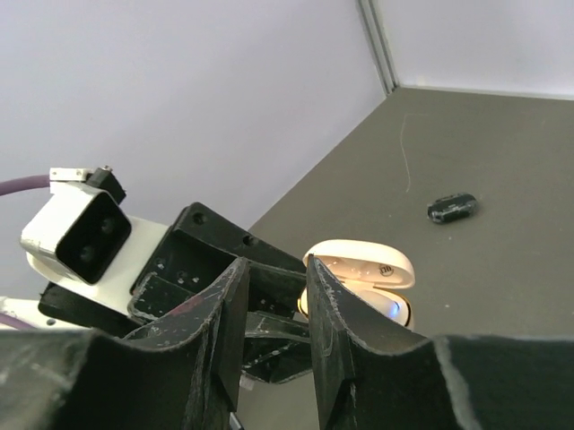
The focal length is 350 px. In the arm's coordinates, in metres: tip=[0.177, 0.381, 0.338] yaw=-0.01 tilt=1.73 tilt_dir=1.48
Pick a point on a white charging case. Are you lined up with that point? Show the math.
White charging case: at (371, 269)
Spot straight below the gripper: below the picture
Error right in the picture ≈ 0.034 m
Error up in the picture ≈ 0.006 m
Picture right, in the arm's axes = (cos(yaw), sin(yaw)) = (cos(-0.01), sin(-0.01)) = (1.000, -0.010)
Picture up, in the arm's axes = (-sin(yaw), cos(yaw)) = (0.010, 1.000)
Move = error right · picture right + error up · picture up = 0.034 · (1.000, -0.010) + 0.006 · (0.010, 1.000) = (0.034, 0.006) m
New position = tip + move = (0.177, 0.381) + (0.034, 0.006) = (0.211, 0.387) m
Distance to move = √(0.034² + 0.006²) = 0.035 m
Lined up (within 0.02 m)? 0.035 ≥ 0.02, so no
